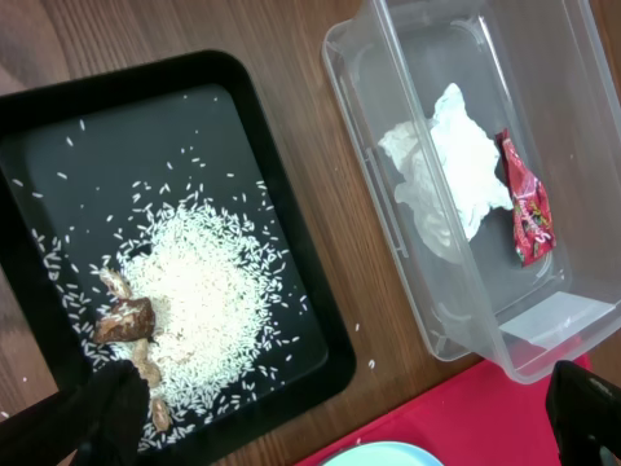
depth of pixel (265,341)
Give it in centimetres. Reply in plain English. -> Pixel (265,341) sits 34.6 centimetres from the camera.
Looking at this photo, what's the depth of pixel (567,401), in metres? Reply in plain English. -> The camera is separated from pixel (567,401) by 0.083 metres.
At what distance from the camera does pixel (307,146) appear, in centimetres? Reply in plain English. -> Pixel (307,146) is at a depth of 36.1 centimetres.
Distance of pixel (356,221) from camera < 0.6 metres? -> Yep
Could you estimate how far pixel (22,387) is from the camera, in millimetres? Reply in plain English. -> The z-distance from the camera to pixel (22,387) is 305 millimetres.
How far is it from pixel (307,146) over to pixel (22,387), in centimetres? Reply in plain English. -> The distance from pixel (307,146) to pixel (22,387) is 27.2 centimetres.
